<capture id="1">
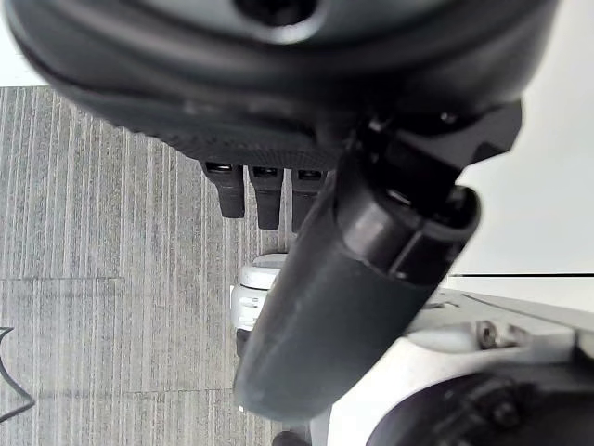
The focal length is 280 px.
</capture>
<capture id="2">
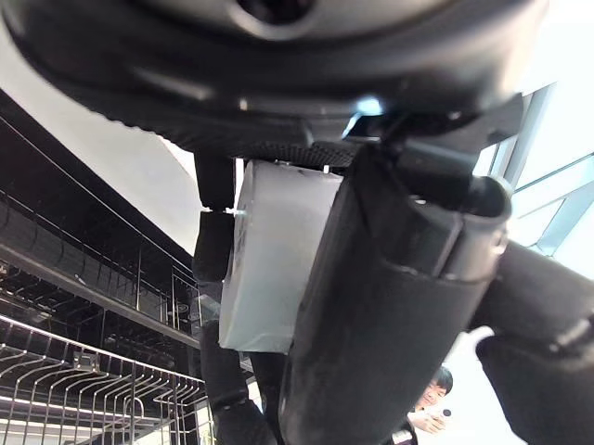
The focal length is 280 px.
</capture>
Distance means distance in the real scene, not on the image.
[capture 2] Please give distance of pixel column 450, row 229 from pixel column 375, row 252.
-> 1.3 cm
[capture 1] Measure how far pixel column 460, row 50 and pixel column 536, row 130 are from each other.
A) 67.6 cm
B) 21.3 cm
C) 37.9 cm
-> C
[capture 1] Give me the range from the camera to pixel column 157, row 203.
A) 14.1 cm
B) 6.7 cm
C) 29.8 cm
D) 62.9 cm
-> D
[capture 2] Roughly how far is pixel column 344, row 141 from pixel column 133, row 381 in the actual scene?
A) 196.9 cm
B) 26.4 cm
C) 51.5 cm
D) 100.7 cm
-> C
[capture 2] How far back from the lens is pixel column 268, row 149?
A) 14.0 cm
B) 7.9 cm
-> B
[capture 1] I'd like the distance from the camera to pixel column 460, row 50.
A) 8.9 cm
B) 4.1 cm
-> B
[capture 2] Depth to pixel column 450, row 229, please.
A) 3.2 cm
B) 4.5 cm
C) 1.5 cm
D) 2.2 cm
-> B
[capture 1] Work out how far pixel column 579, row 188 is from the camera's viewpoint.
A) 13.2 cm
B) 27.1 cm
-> B
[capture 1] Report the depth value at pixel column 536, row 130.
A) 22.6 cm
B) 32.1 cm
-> B
